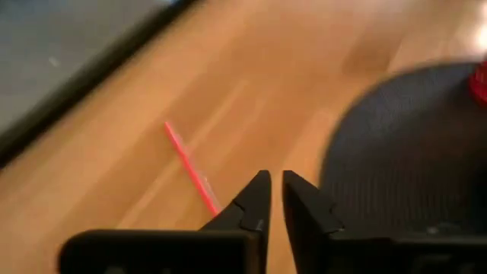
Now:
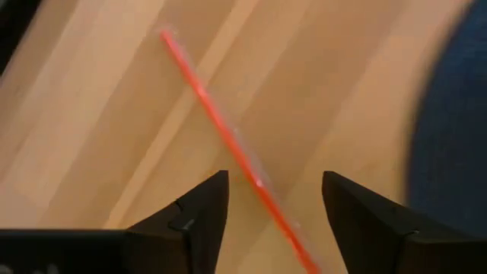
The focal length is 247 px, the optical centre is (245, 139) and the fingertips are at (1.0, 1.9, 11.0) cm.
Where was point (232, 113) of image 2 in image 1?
[206, 173]
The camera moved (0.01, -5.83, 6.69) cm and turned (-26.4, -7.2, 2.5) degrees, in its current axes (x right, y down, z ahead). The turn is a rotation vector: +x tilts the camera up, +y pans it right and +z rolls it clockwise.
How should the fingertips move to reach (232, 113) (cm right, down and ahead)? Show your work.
Same point in image 1: (206, 173)
Lens distortion: small
With the camera's turn undone = (206, 173) rotated by (26.4, 7.2, -2.5) degrees = (236, 57)
Disparity in y = 57 - 113 = -56 px
Pixels from centre = 57 - 139 = -82 px
Depth = (focal length * move down - pixels from centre * move ahead) / disparity = (247 * (-5.83) - (-82) * 6.69) / (-56) = (-1440.01 - (-548.58)) / (-56) = -891.43 / (-56) = 15.9 cm
Right of the camera = (x - centre x) * depth / focal length = (232 - 245) * 15.9 / 247 = -0.8 cm
Down from the camera = (y - centre y) * depth / focal length = (113 - 139) * 15.9 / 247 = -1.7 cm
From the fingertips = (right, down, depth) - fingertips = (-0.8, -1.7, 15.9) - (1.0, 1.9, 11.0) = (-1.8, -3.6, 4.9) cm
If I closed now, would that point be between the fingertips? no
